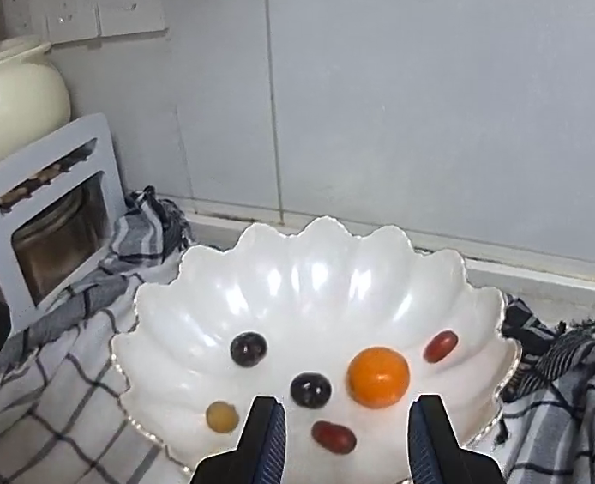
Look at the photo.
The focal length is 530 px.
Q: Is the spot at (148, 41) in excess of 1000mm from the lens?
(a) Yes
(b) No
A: b
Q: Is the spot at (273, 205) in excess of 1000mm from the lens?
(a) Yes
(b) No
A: b
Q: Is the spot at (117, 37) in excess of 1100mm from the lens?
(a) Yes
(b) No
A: b
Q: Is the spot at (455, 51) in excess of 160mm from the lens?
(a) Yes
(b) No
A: a
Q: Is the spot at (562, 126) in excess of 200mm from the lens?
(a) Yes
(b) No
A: a
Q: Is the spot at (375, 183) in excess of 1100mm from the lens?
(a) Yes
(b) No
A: b
